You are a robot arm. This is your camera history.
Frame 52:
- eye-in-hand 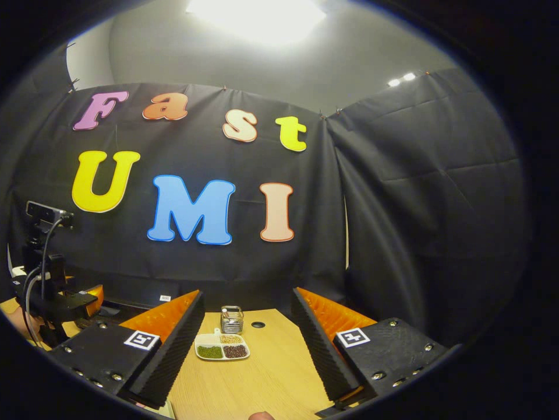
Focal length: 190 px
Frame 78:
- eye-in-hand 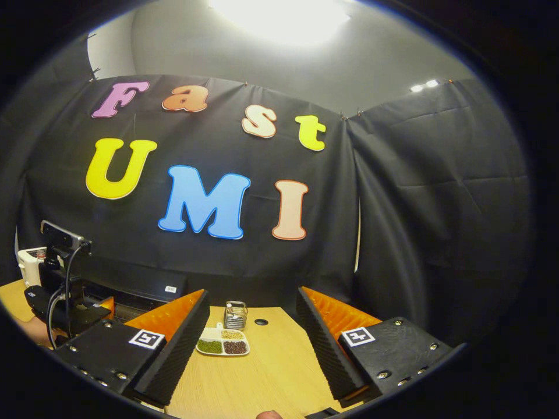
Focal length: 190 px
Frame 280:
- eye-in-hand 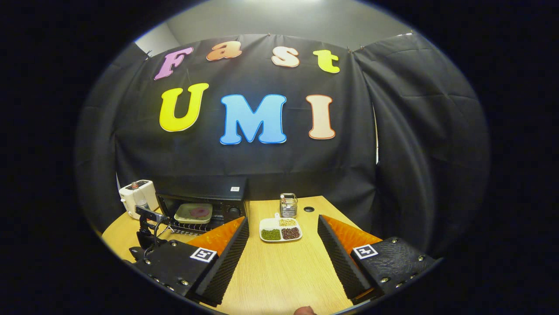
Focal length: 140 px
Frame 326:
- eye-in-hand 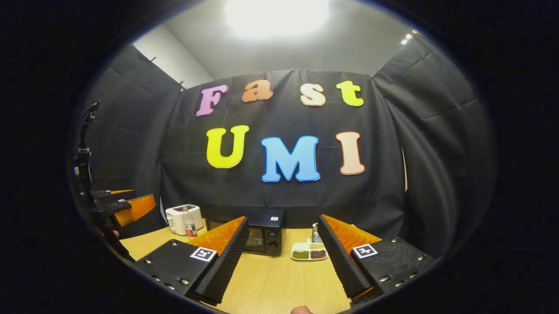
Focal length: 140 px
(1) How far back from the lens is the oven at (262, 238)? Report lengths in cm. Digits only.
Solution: 46.3
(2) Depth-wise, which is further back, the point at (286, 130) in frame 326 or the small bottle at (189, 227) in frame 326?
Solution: point at (286, 130) in frame 326
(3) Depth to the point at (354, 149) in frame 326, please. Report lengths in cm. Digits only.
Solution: 77.0
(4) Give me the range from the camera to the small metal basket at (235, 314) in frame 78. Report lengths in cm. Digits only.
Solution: 50.9
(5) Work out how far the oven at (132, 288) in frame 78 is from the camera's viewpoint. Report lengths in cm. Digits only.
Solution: 31.3
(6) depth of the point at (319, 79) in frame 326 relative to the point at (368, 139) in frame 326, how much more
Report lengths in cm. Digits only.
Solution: 12.3
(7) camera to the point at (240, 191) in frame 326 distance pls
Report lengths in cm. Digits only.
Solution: 82.4
